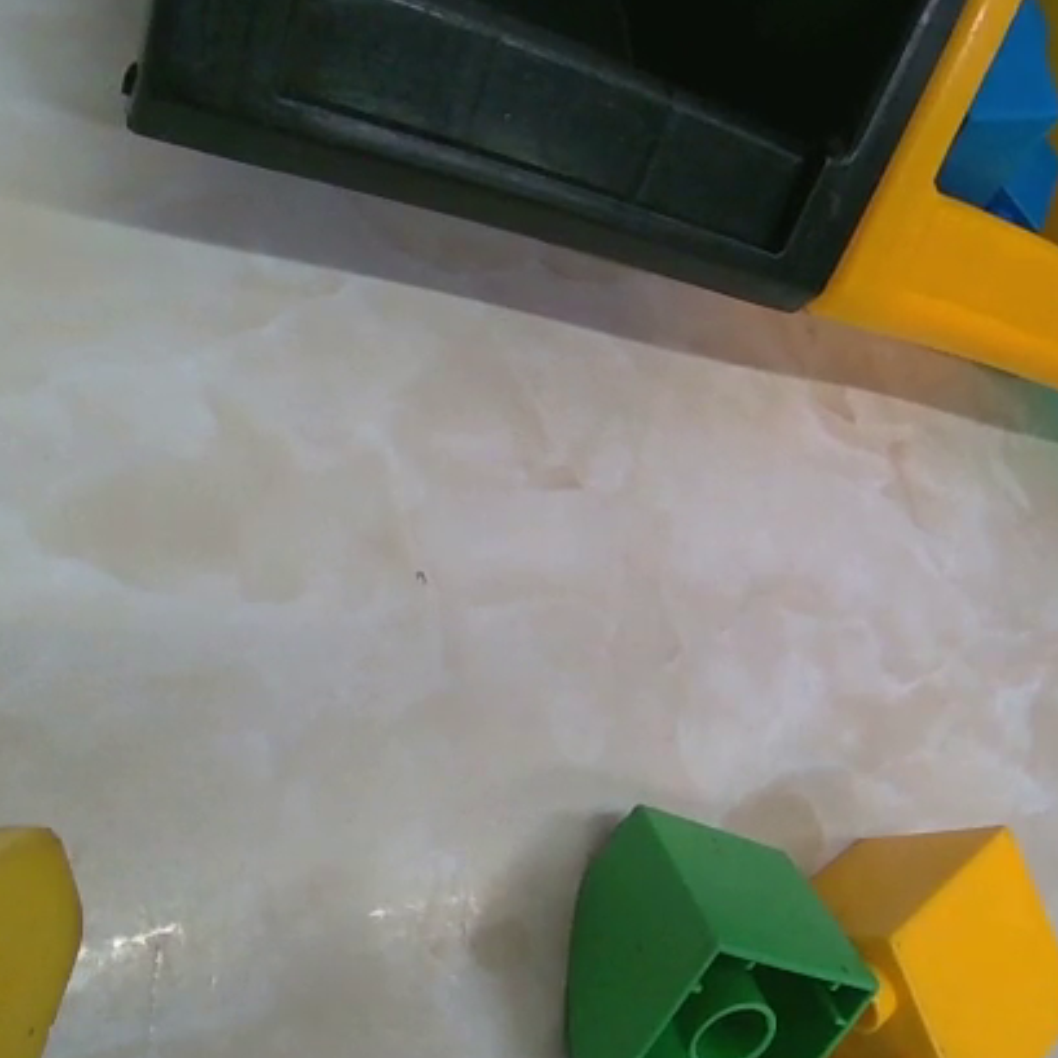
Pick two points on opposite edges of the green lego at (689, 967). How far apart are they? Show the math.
Physical size ≈ 4.2 cm
Edge pixels: (570, 967), (865, 967)
Size in pixels = 865 - 570 = 295 px
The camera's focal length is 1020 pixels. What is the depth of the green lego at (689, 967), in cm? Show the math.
Depth = focal length × physical size / size in pixels = 1020 × 4.2 / 295 = 14.5 cm
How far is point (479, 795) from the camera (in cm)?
15.0
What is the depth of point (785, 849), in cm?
18.2
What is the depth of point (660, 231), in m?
0.164
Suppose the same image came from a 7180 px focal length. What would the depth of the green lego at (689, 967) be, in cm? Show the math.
Depth = focal length × physical size / size in pixels = 7180 × 4.2 / 295 = 102.2 cm
